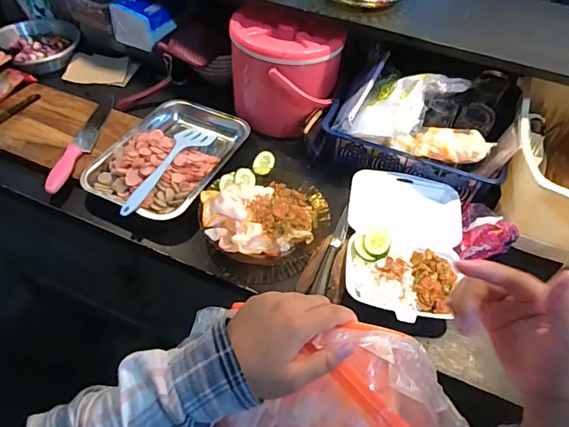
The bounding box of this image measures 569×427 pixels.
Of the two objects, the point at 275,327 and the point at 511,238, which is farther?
the point at 511,238

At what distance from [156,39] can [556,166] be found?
0.846 m

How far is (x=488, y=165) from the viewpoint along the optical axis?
29.34 inches

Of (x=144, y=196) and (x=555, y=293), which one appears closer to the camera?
(x=555, y=293)

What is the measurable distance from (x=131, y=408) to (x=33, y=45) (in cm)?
102.9

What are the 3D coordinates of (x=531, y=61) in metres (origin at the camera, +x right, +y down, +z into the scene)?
(0.397, -0.244, 0.689)

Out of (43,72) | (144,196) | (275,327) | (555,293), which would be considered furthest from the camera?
(43,72)

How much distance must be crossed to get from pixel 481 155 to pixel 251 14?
1.657 ft

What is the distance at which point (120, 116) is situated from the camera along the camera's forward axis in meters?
0.904

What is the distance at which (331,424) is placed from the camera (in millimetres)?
369

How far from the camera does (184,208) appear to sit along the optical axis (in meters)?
0.734

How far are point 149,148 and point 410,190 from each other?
0.489 m

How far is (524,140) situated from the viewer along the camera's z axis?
2.260 ft

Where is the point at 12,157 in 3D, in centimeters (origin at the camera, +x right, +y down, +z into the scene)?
(-52.0, -10.7, 82.2)

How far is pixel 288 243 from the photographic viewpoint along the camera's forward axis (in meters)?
0.697

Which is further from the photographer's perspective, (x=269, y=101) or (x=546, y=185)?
(x=269, y=101)

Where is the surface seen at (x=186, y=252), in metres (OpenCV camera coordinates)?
(-0.161, 0.064, 0.707)

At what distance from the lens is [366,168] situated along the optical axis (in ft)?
2.579

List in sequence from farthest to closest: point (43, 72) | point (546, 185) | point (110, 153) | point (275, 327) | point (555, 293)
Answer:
point (43, 72)
point (110, 153)
point (546, 185)
point (275, 327)
point (555, 293)

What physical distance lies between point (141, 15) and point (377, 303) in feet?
2.447

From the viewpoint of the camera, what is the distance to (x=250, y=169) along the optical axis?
807 millimetres

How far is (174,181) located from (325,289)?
1.098 feet

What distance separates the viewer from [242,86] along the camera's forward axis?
87.7 centimetres
